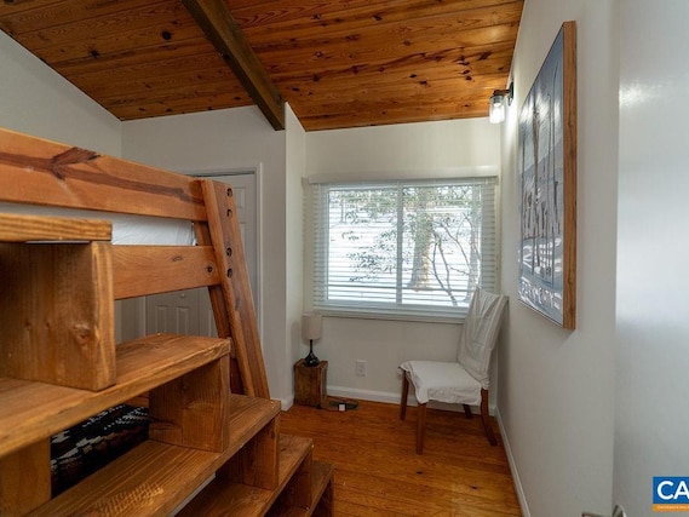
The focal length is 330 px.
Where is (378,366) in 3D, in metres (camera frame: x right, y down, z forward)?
(0.29, 0.93, 2.79)

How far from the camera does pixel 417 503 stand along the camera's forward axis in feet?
5.52

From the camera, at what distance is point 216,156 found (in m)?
2.80

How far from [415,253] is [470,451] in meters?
1.43

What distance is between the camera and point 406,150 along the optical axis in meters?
2.69

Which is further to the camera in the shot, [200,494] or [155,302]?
[155,302]

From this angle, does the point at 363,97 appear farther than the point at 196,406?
Yes

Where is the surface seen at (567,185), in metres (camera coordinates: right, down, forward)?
(0.68, -0.22, 0.98)

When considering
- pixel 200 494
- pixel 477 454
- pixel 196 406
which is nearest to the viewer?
pixel 196 406

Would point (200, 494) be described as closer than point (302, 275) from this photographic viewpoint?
Yes

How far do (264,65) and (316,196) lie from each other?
105 centimetres

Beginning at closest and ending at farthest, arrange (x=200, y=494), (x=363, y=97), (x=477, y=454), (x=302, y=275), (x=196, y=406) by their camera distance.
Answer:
(x=196, y=406)
(x=200, y=494)
(x=477, y=454)
(x=363, y=97)
(x=302, y=275)

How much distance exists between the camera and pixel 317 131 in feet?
9.48

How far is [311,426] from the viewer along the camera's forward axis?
2.39 m

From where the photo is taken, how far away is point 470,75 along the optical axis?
7.28ft

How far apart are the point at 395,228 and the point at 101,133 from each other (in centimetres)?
271

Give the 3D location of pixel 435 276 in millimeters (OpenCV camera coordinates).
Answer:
(744, 149, 2648)

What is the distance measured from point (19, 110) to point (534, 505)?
12.9 ft

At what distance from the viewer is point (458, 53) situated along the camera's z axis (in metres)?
2.08

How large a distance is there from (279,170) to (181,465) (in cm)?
227

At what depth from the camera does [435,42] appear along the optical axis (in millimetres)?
2028

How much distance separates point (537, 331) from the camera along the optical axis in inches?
56.3

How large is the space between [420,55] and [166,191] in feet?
6.67
